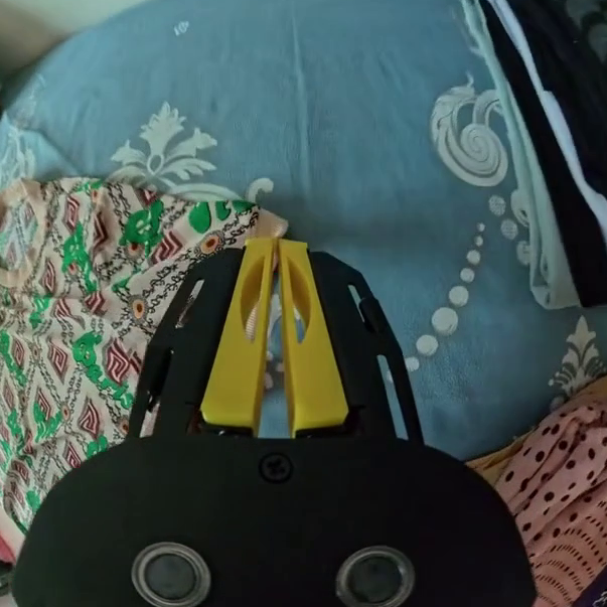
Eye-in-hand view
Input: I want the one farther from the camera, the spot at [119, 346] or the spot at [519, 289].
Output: the spot at [119, 346]
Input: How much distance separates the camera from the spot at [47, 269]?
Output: around 22.3 centimetres
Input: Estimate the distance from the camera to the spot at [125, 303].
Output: around 20.6 centimetres
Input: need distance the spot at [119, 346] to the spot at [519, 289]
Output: around 30.4 centimetres
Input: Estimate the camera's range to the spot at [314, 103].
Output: around 18.2 centimetres
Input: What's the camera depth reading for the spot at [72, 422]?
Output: around 21.5 centimetres
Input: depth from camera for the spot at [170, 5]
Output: around 20.5 centimetres
